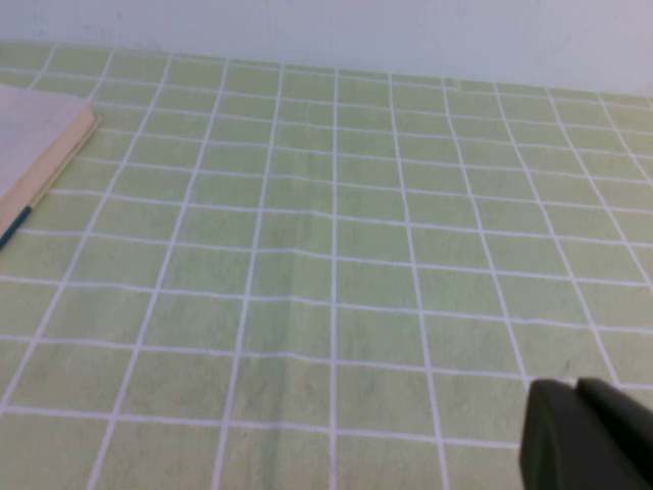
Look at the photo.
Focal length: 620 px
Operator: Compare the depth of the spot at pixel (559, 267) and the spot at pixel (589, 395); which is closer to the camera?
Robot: spot at pixel (589, 395)
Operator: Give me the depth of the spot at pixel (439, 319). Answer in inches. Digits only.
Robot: 13
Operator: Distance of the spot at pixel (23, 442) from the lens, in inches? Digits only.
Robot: 10
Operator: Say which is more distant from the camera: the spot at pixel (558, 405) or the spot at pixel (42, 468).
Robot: spot at pixel (42, 468)
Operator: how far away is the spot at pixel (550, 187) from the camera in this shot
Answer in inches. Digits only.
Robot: 17
